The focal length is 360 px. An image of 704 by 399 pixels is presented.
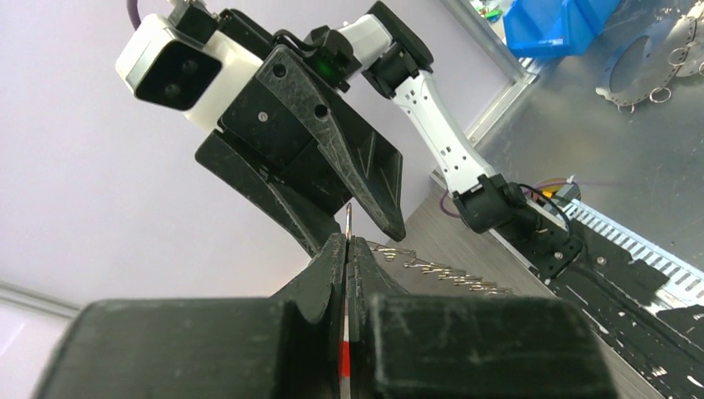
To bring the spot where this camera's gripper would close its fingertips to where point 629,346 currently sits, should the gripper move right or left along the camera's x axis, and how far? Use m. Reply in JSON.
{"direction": "right", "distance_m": 0.327}

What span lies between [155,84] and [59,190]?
0.680 meters

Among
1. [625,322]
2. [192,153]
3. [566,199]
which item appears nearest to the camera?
[625,322]

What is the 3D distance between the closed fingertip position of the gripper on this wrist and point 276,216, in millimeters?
73

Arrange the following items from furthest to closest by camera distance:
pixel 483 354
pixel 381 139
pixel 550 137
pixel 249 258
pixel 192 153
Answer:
pixel 249 258, pixel 192 153, pixel 550 137, pixel 381 139, pixel 483 354

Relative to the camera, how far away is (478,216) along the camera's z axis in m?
0.521

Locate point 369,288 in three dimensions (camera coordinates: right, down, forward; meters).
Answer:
(0.005, 0.022, 0.089)

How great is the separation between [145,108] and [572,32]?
2.627 ft

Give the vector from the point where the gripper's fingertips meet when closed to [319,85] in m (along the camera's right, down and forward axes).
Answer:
(-0.016, -0.084, 0.055)

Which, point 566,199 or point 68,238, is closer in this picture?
point 566,199

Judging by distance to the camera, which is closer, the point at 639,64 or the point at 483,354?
the point at 483,354

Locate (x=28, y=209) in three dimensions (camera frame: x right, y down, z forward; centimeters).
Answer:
(-63.1, 1.6, 69.2)

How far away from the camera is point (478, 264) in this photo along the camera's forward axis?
2.094 ft

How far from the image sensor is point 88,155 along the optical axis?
0.673 metres

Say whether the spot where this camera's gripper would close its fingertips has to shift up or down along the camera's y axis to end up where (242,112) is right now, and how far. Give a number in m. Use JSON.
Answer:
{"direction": "up", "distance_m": 0.071}

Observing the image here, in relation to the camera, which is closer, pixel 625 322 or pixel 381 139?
pixel 381 139

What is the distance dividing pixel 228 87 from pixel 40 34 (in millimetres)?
590

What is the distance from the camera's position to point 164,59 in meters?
0.188

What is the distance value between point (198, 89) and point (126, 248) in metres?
0.715

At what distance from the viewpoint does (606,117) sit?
0.580 metres

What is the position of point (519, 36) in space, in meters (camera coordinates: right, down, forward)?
(0.360, -0.354, 0.765)

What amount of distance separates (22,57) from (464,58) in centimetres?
80.0

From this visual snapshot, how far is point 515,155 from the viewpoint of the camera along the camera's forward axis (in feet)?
2.284

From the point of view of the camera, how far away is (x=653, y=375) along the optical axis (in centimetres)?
38.6

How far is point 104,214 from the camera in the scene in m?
0.733

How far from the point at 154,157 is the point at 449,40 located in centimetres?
64.3

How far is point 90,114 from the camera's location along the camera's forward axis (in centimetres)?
64.3
